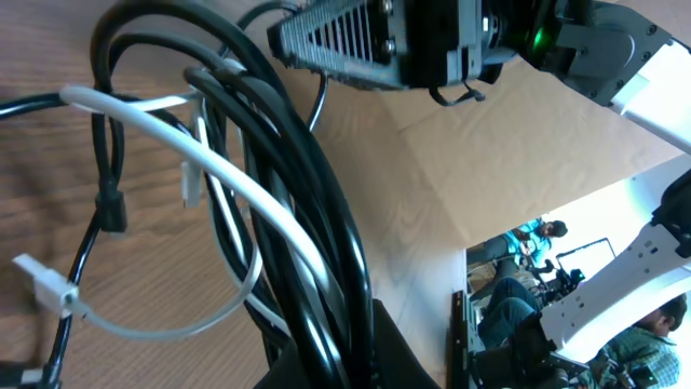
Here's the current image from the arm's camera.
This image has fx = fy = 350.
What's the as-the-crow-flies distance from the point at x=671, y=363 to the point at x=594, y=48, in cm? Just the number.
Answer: 249.2
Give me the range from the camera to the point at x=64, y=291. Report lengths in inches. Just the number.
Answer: 6.0
